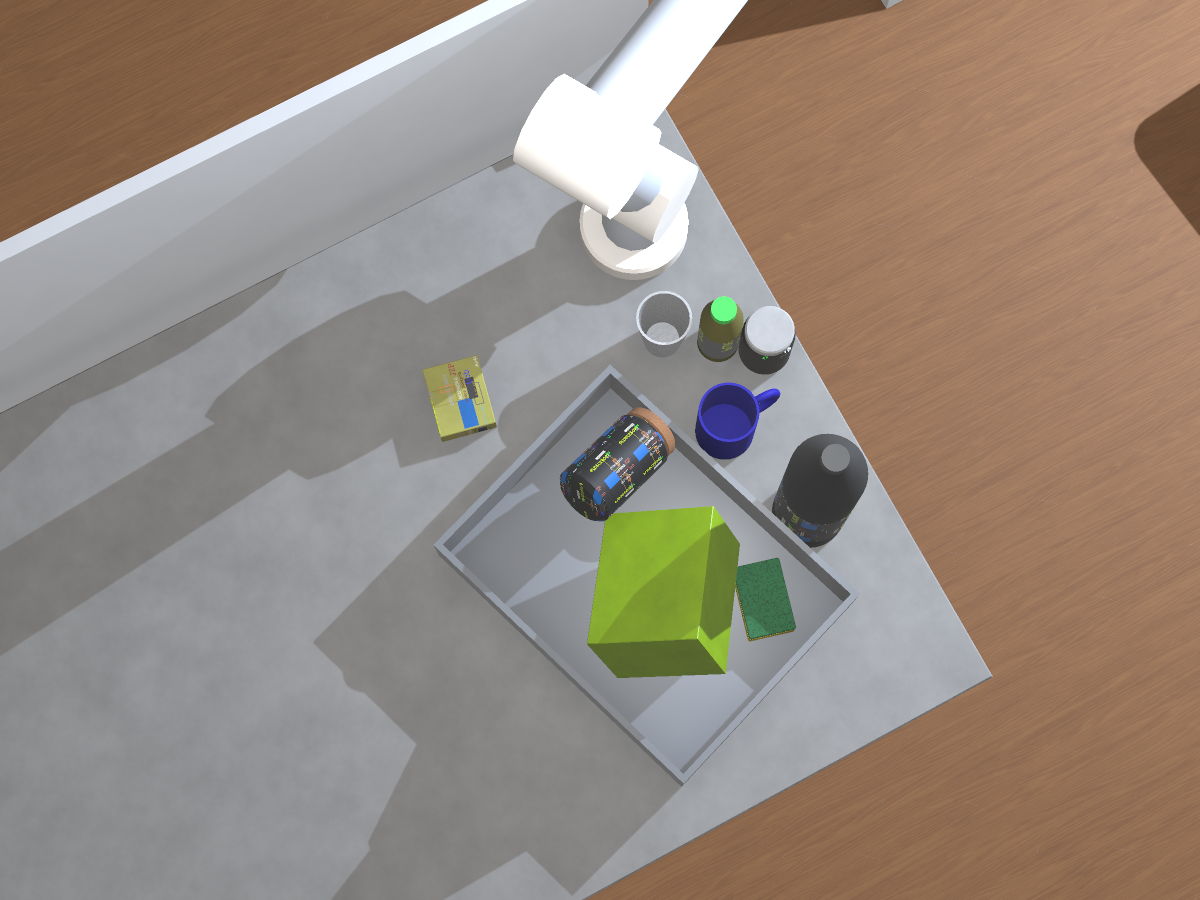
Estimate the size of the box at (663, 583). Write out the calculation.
Actual size ≈ 19.2 cm
Edges: (654, 676), (672, 509)
Apparent size = √((672 - 654)² + (676 - 509)²) = 168 px
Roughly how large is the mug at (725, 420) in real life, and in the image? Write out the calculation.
Actual size ≈ 8.9 cm
Edges: (706, 452), (746, 388)
Apparent size = √((746 - 706)² + (452 - 388)²) = 75 px
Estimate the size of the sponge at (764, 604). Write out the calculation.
Actual size ≈ 8.7 cm
Edges: (755, 563), (772, 635)
Apparent size = √((772 - 755)² + (635 - 563)²) = 74 px
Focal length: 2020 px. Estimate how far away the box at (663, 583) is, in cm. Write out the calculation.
Depth = focal length × actual size / apparent size = 2020 × 19.2 / 168 = 230.9 cm
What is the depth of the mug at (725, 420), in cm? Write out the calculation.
Depth = focal length × actual size / apparent size = 2020 × 8.9 / 75 = 239.7 cm
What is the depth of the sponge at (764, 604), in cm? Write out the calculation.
Depth = focal length × actual size / apparent size = 2020 × 8.7 / 74 = 237.5 cm
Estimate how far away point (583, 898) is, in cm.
234.6
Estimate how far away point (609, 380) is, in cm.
243.3
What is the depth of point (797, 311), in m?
3.477
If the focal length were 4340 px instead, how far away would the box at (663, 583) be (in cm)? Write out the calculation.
Depth = focal length × actual size / apparent size = 4340 × 19.2 / 168 = 496.0 cm
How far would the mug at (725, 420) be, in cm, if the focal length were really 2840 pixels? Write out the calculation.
Depth = focal length × actual size / apparent size = 2840 × 8.9 / 75 = 337.0 cm
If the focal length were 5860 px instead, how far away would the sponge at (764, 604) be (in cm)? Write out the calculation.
Depth = focal length × actual size / apparent size = 5860 × 8.7 / 74 = 688.9 cm
